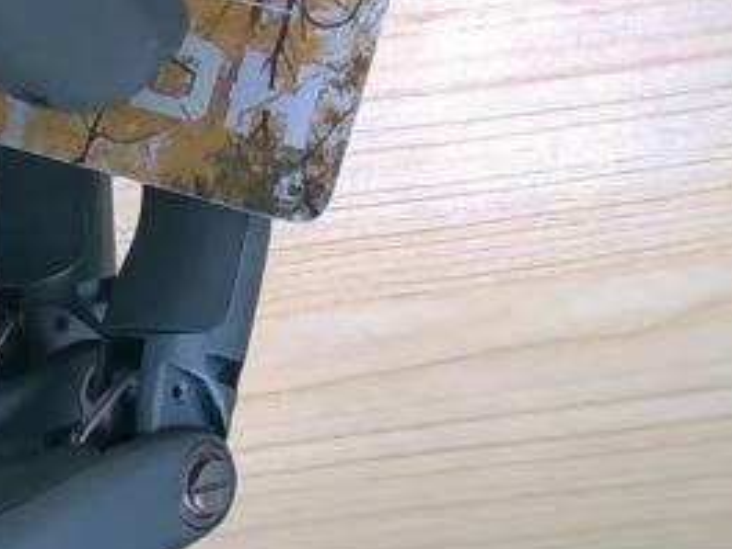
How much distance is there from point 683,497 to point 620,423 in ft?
0.102

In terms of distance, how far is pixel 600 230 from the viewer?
24.1 cm

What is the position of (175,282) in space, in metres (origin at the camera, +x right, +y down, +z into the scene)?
(-0.023, 0.001, 0.141)

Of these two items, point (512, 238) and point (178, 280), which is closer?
point (178, 280)

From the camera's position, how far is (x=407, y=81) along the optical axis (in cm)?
21.6

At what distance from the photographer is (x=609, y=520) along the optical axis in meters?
0.295

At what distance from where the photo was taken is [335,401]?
0.261 m

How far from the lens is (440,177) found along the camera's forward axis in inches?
9.03

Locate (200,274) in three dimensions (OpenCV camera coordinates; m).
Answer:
(-0.020, 0.000, 0.141)

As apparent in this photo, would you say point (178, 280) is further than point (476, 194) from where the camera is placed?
No

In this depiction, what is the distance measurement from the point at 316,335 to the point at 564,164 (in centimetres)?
6.0

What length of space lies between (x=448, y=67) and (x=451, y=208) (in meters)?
0.030

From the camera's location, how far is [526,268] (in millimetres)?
245

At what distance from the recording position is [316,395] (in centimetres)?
26.0

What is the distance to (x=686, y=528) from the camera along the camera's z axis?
0.983 feet

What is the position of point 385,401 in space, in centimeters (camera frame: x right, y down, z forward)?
(0.3, 2.7, 26.4)

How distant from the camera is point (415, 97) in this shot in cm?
21.8

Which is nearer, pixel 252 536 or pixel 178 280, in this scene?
pixel 178 280

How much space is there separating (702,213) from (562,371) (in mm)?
45

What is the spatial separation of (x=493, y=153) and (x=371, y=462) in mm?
83

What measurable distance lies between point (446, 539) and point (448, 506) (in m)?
0.012
